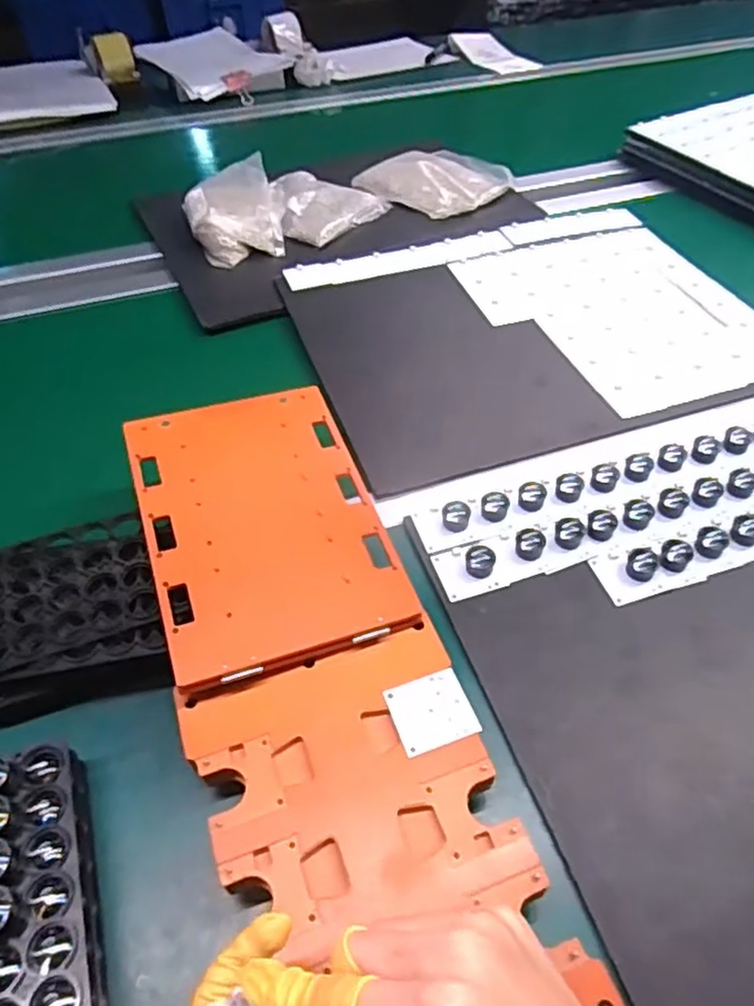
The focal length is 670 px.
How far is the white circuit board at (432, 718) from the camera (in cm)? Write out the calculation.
Endpoints: (394, 726), (467, 699)
True size ≈ 4.8 cm
Size in the image = √((467 - 394)² + (726 - 699)²) = 78 px
Depth = focal length · true size / size in the image = 670 · 4.8 / 78 = 41.2 cm
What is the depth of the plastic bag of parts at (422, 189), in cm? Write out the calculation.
Endpoints: (351, 183), (514, 178)
True size ≈ 22.3 cm
Size in the image = √((514 - 351)² + (183 - 178)²) = 163 px
Depth = focal length · true size / size in the image = 670 · 22.3 / 163 = 91.7 cm
